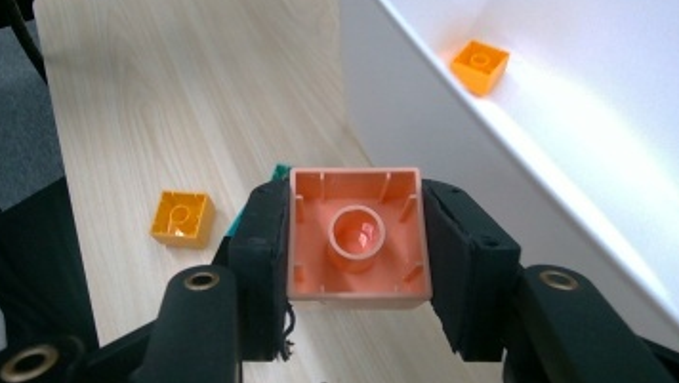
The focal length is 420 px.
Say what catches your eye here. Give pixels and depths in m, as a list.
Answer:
- salmon-orange block (353,241): 0.104 m

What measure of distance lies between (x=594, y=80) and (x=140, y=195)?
13.14 inches

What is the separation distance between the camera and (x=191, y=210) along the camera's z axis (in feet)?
0.877

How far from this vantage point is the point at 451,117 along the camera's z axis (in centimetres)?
15.4

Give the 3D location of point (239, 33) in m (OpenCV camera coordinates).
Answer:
(-0.091, -0.144, 0.369)

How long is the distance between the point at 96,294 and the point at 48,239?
0.141m

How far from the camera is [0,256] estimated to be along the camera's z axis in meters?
0.335

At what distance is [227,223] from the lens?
28.0 centimetres

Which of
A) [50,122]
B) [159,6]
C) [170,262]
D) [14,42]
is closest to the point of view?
[170,262]

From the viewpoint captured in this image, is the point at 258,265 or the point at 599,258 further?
the point at 599,258

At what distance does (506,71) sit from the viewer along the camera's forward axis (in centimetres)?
33.0

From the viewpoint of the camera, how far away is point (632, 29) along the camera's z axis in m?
0.263

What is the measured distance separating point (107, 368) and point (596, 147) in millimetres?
322

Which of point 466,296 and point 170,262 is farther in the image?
point 170,262

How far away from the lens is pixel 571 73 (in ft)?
1.015

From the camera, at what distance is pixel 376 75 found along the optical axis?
203 millimetres

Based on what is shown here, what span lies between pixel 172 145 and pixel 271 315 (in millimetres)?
271

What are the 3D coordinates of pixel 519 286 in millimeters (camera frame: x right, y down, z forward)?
(31, 16, 72)
